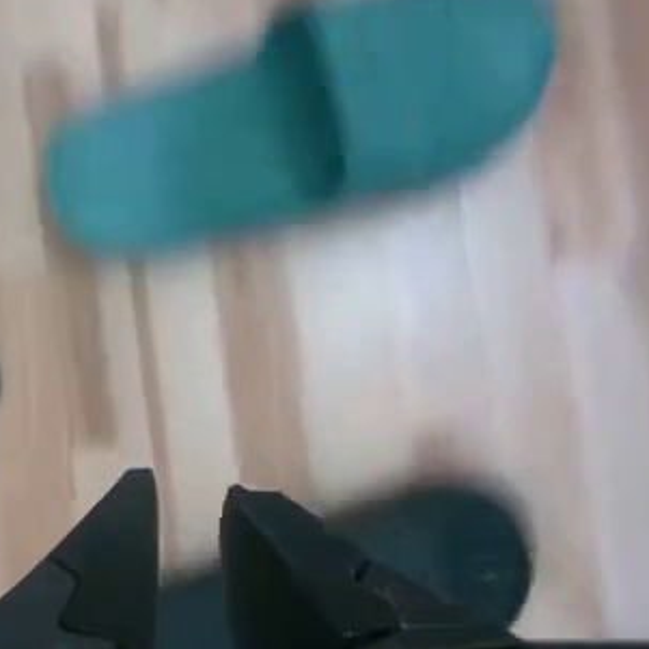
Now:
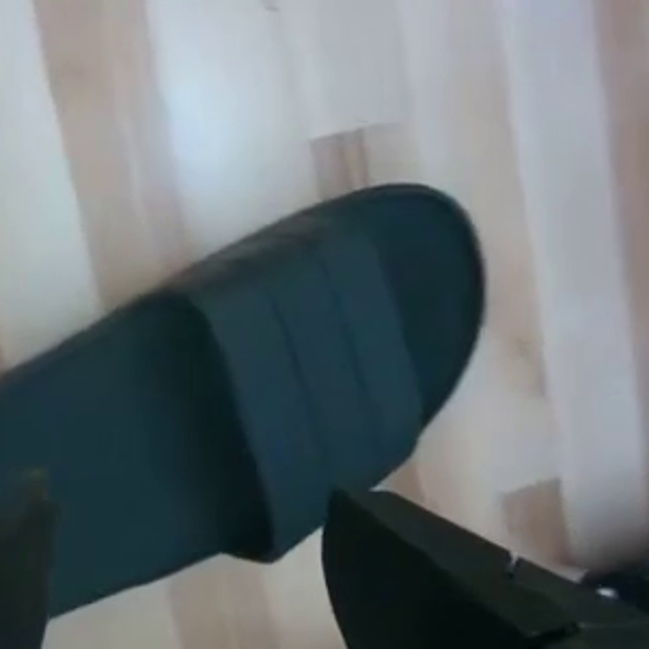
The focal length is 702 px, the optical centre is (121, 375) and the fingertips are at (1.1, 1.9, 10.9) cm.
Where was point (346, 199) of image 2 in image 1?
[421, 492]
